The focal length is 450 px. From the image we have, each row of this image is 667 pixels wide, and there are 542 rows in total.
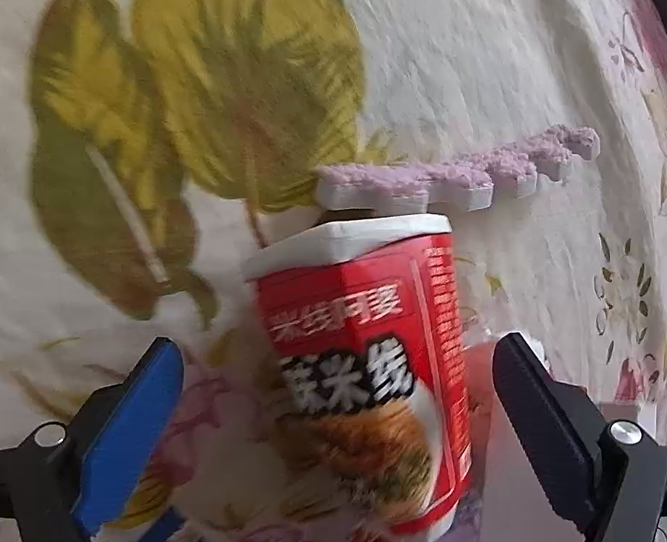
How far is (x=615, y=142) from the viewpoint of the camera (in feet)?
0.696

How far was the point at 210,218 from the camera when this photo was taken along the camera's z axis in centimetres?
13.4

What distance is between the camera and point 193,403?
0.136m

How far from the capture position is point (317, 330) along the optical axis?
0.369ft

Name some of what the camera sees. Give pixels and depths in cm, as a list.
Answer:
- lilac foam strip (456, 174): 16.0 cm
- red noodle cup (370, 384): 10.8 cm

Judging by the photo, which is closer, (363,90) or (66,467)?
(66,467)

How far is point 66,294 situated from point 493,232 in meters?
0.164

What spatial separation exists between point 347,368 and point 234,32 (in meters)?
0.114

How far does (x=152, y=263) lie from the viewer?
0.128m

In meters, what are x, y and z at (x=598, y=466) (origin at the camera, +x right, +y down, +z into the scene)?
(0.048, 0.037, 0.066)

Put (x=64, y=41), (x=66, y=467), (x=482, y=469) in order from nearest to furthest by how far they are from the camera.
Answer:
(x=66, y=467) → (x=64, y=41) → (x=482, y=469)

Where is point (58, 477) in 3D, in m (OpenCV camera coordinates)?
(-0.048, 0.038, 0.061)

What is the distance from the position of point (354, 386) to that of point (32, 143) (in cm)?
11.7

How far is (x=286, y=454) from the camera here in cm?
14.9

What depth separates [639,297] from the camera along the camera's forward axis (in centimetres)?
23.6

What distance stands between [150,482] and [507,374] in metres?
0.117

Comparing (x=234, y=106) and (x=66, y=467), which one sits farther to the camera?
(x=234, y=106)

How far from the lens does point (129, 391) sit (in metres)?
0.087
